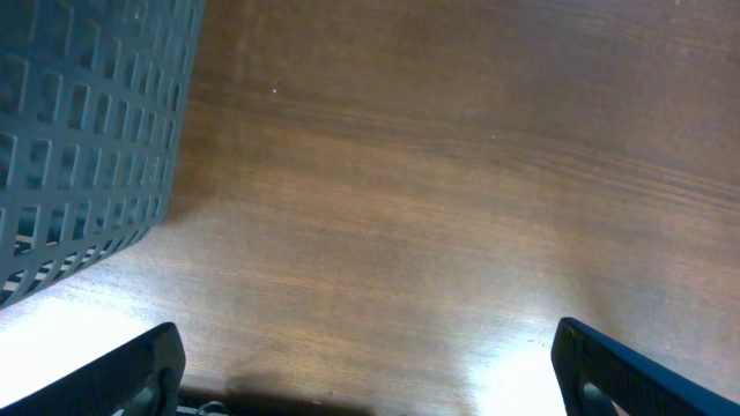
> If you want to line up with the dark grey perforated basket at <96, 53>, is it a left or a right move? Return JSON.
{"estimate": "left"}
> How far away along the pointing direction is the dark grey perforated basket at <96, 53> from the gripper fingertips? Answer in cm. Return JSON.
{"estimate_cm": 17.4}
